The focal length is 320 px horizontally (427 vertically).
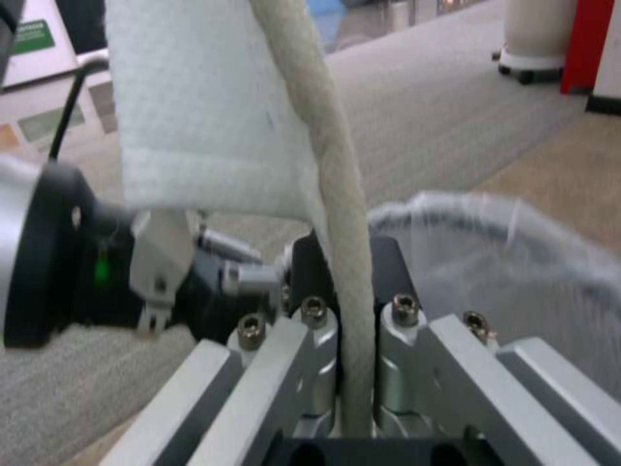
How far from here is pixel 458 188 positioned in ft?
3.215

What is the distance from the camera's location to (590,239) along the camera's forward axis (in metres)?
0.715

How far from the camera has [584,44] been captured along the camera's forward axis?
120.7 centimetres
